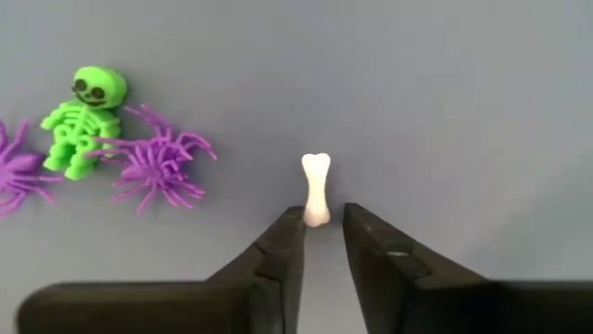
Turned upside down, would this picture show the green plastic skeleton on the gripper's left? no
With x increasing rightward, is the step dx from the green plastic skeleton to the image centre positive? yes
